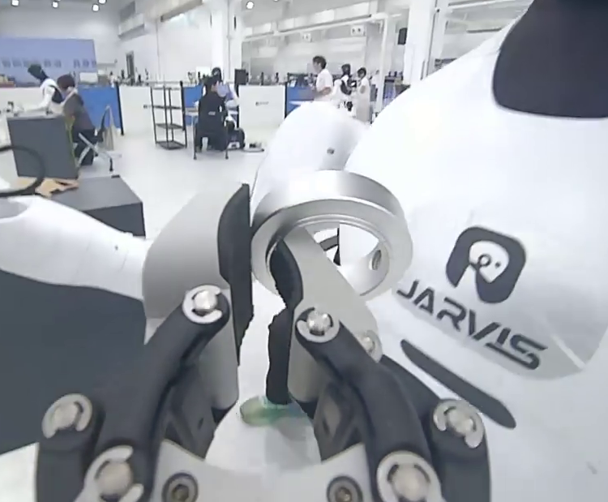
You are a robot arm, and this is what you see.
The photo places the blue panel seen at (32, 54) at a depth of 5.43 metres.
From the viewpoint of this photo, the point at (320, 32) is 6.56 metres away.
In the real scene, the point at (460, 48) and the point at (143, 315) are separated by 5.61 metres, point to point.
